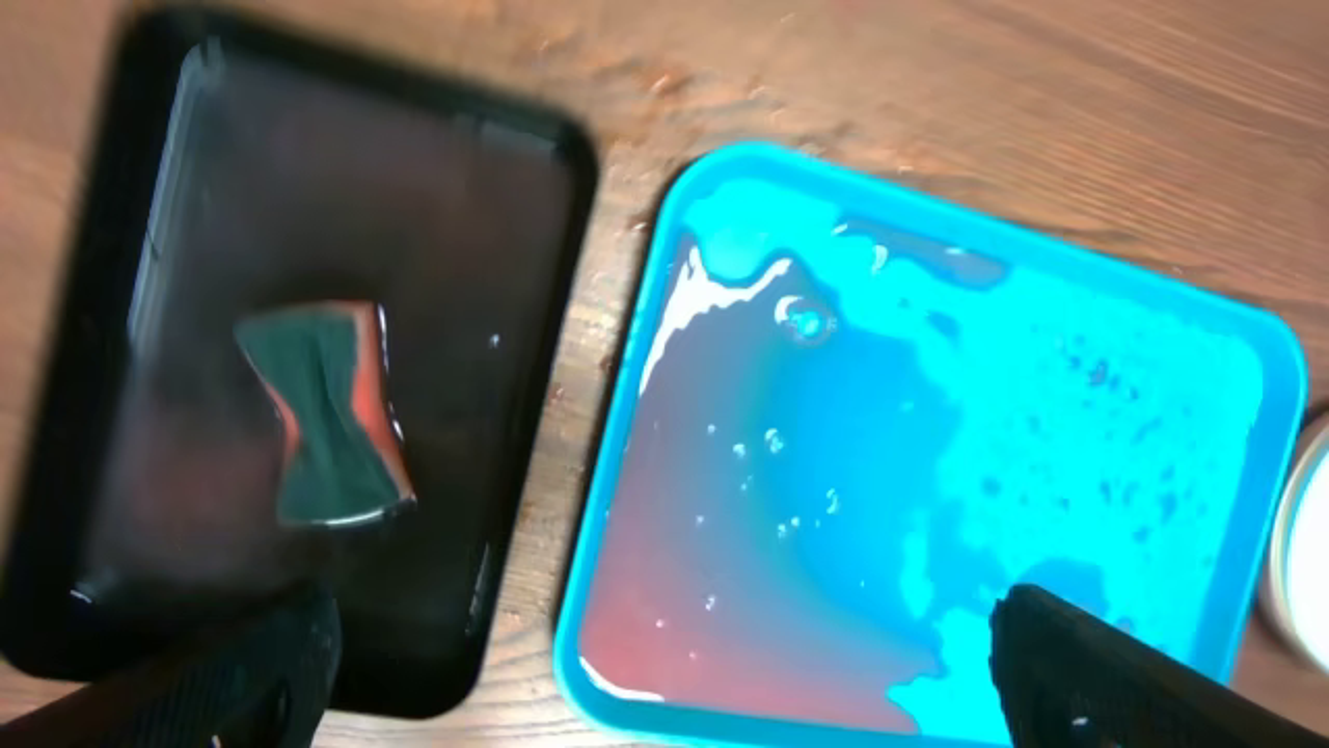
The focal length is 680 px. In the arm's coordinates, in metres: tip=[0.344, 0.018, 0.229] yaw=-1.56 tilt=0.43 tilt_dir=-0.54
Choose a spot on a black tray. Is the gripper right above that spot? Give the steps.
Black tray: at (316, 175)
Where the gripper would land: (549, 400)
Gap right in the picture: about -0.101 m
Gap up in the picture: about 0.102 m
Picture right, in the arm's axes = (cos(yaw), sin(yaw)) = (cos(-1.56), sin(-1.56)) = (0.011, -1.000)
Picture up, in the arm's axes = (-sin(yaw), cos(yaw)) = (1.000, 0.011)
Move = gap right * picture right + gap up * picture up = -0.101 * (0.011, -1.000) + 0.102 * (1.000, 0.011) = (0.101, 0.102) m
Goal = tip + move = (0.344, 0.018) + (0.101, 0.102) = (0.445, 0.120) m
Distance to move = sqrt(0.101^2 + 0.102^2) = 0.144 m
Lined up (within 0.02 m)? 0.144 >= 0.02, so no
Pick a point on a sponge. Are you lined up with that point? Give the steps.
Sponge: at (312, 343)
Where the gripper would land: (549, 400)
Gap right in the picture: about -0.098 m
Gap up in the picture: about 0.029 m
Picture right, in the arm's axes = (cos(yaw), sin(yaw)) = (cos(-1.56), sin(-1.56)) = (0.011, -1.000)
Picture up, in the arm's axes = (-sin(yaw), cos(yaw)) = (1.000, 0.011)
Move = gap right * picture right + gap up * picture up = -0.098 * (0.011, -1.000) + 0.029 * (1.000, 0.011) = (0.028, 0.098) m
Goal = tip + move = (0.344, 0.018) + (0.028, 0.098) = (0.372, 0.116) m
Distance to move = sqrt(0.028^2 + 0.098^2) = 0.102 m
Lined up (within 0.02 m)? 0.102 >= 0.02, so no
